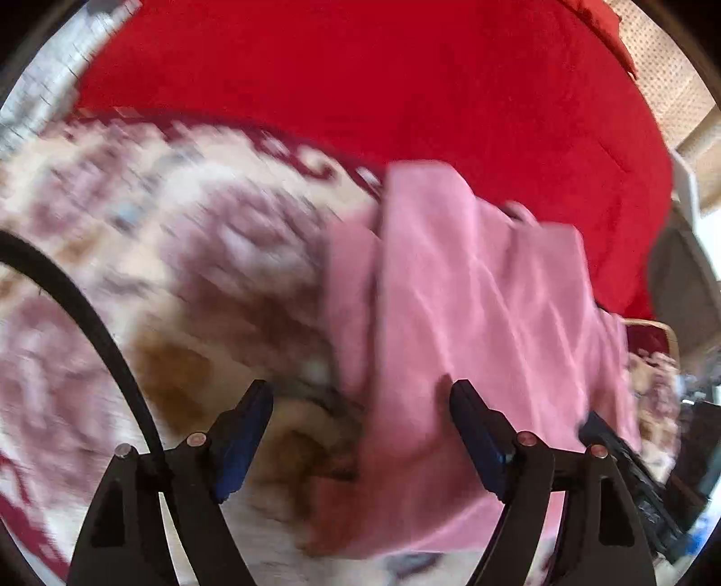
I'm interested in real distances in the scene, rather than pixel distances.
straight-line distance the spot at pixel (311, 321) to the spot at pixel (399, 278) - 0.057 m
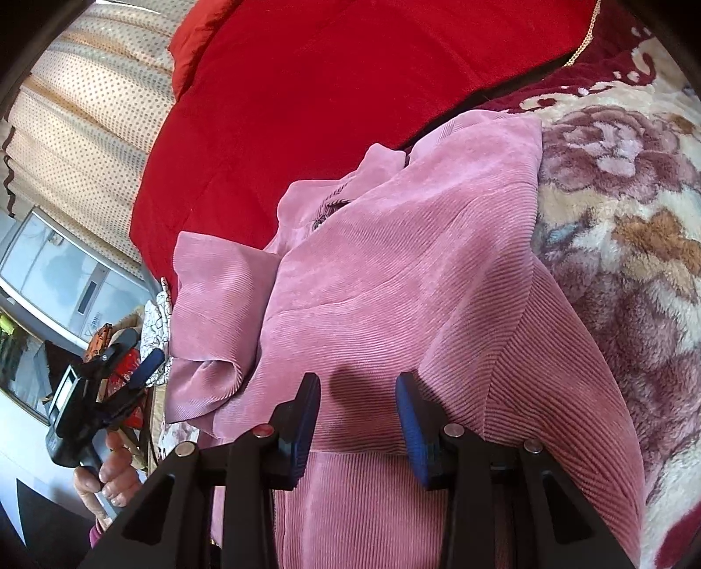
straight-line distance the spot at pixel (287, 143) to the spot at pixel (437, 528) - 0.489 m
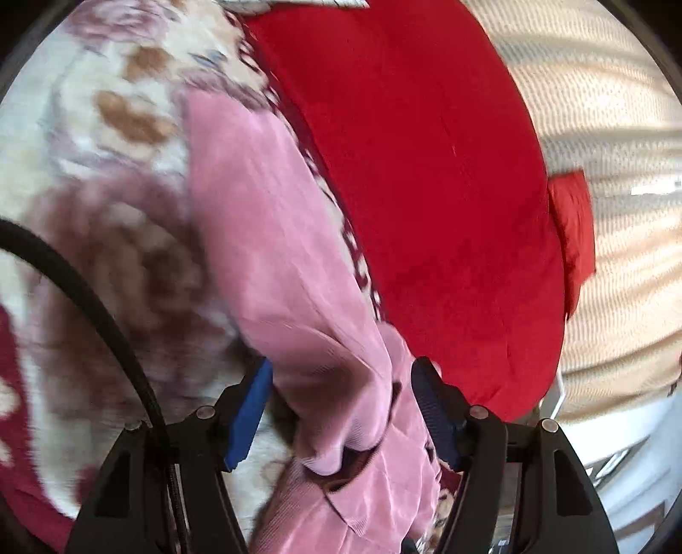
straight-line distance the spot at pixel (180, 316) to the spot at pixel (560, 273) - 0.792 m
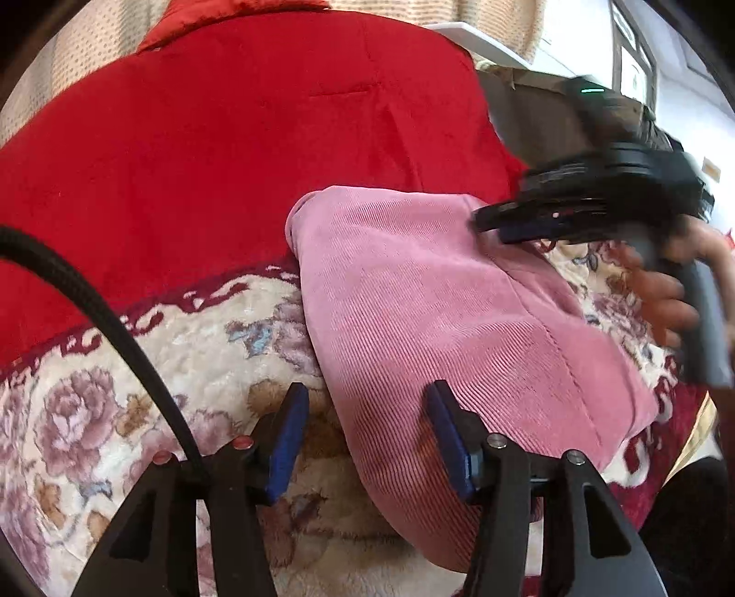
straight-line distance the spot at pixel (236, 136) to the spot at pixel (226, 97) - 0.087 m
